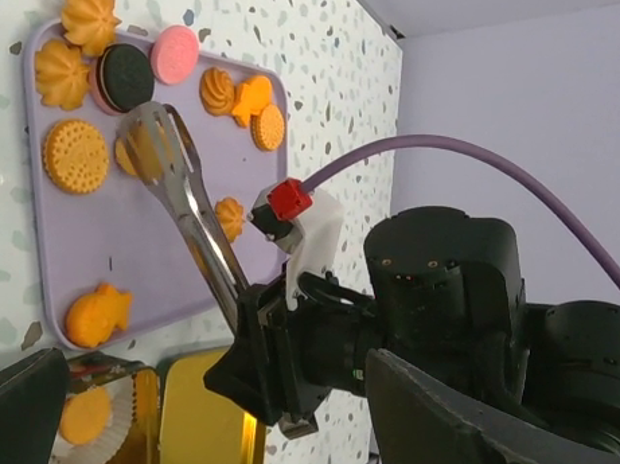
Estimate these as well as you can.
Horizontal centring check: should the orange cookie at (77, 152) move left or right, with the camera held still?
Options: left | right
right
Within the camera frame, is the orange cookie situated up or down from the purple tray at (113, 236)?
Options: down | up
up
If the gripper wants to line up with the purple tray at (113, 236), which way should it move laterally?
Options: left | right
left
